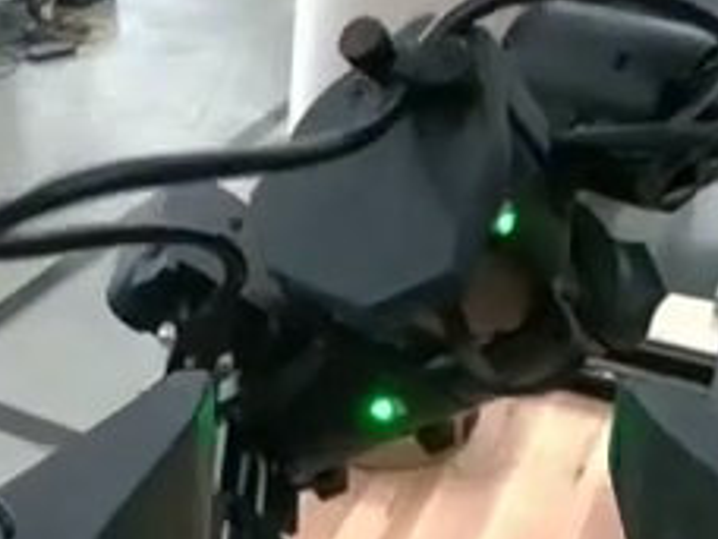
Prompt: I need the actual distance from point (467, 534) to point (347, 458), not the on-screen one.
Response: 38.1 centimeters.

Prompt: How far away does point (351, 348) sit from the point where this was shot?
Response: 29.7 centimeters.

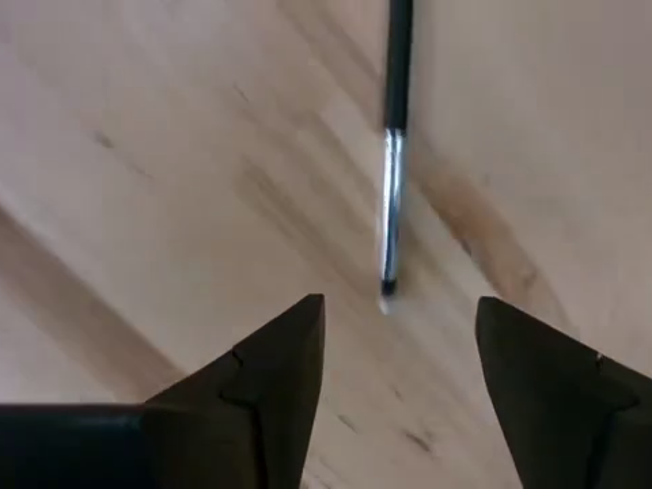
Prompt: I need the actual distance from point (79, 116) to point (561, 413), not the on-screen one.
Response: 12.7 centimeters.

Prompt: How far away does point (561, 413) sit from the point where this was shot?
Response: 6.6 centimeters.

